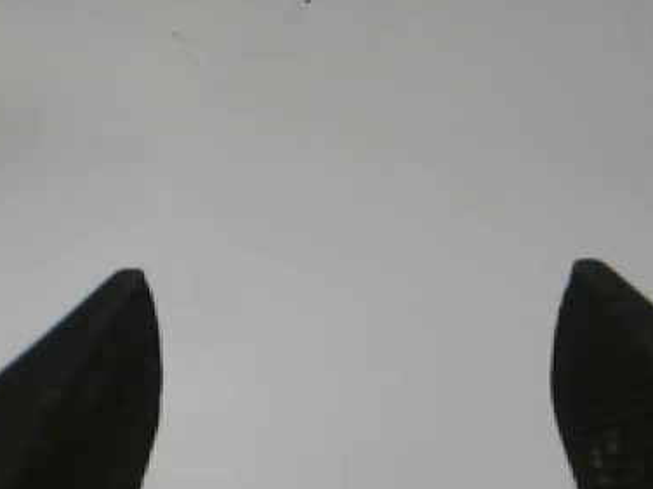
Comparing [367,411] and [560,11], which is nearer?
[367,411]

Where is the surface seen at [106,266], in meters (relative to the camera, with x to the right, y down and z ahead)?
(-0.097, 0.009, 0.387)

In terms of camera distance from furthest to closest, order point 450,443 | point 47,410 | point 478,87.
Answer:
point 478,87 → point 450,443 → point 47,410

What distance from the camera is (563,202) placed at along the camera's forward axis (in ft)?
1.287

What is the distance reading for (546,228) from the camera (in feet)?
1.265

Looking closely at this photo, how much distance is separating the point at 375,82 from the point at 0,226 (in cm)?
19.3

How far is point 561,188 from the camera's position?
0.396 metres

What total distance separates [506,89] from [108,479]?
36.4 cm

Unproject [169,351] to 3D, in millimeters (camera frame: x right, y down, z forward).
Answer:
(-65, 44, 364)

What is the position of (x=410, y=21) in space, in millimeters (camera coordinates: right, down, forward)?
(46, -123, 459)

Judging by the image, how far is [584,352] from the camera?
10.9cm

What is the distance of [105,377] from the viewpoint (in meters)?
0.099

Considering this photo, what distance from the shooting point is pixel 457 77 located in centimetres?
43.6

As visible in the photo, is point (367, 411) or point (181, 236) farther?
point (181, 236)

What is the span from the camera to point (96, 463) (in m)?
0.098

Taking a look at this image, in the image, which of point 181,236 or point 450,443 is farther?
point 181,236

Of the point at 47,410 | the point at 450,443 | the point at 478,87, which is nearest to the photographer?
the point at 47,410

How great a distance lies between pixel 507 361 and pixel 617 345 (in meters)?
0.261

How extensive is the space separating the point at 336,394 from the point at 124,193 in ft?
0.465

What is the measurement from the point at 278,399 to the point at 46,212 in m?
0.145

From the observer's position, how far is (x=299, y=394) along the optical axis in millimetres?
352

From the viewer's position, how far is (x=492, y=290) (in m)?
0.370

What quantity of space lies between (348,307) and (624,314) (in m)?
0.270
